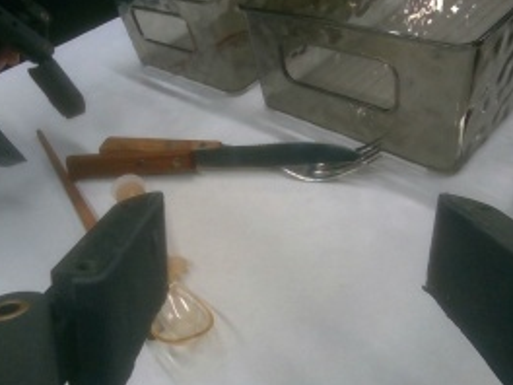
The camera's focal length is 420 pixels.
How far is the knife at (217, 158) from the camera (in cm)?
28.5
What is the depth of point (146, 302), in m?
0.085
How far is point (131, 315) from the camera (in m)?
0.077
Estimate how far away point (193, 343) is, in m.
0.190
